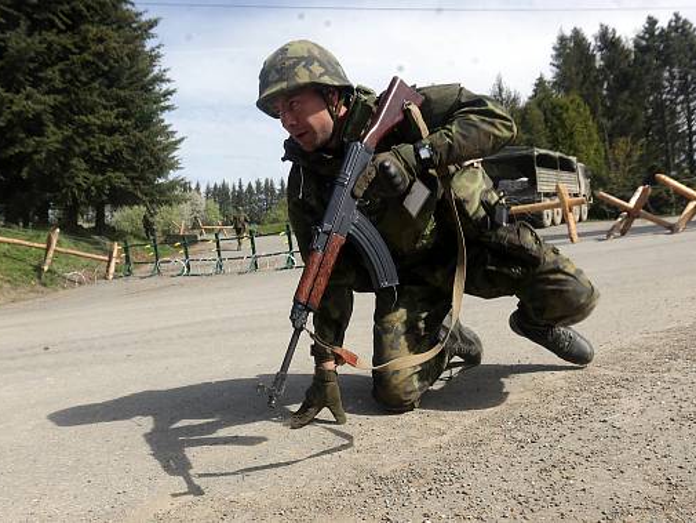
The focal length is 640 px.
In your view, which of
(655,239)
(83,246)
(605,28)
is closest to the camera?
(655,239)

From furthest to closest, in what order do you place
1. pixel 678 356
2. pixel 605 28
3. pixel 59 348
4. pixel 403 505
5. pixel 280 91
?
pixel 605 28 > pixel 59 348 > pixel 678 356 > pixel 280 91 > pixel 403 505

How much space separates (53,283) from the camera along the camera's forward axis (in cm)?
1667

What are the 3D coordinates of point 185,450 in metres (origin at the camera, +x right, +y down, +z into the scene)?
(-0.67, 0.78, 2.64)

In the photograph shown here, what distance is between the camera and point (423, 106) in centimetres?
319

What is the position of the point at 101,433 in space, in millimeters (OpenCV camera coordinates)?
(-1153, 805, 2977)

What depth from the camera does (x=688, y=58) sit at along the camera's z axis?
2118 inches

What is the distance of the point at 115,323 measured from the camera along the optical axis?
7952 mm

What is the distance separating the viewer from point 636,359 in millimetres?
3436

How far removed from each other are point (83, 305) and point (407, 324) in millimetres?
9745

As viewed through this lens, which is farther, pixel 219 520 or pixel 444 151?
pixel 444 151

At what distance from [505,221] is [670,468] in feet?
4.56

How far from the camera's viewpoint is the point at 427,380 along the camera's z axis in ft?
10.1

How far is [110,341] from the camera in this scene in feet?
20.6

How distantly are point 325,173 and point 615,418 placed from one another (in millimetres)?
1648

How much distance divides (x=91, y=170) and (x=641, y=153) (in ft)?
133

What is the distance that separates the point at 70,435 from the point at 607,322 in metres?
3.65

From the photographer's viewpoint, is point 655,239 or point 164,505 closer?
point 164,505

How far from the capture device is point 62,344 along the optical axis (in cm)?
634

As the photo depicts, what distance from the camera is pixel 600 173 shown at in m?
43.5

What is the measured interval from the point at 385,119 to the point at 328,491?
5.41 ft

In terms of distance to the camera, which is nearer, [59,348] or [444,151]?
[444,151]

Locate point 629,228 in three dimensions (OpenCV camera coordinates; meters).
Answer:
(7.19, -0.85, 16.60)
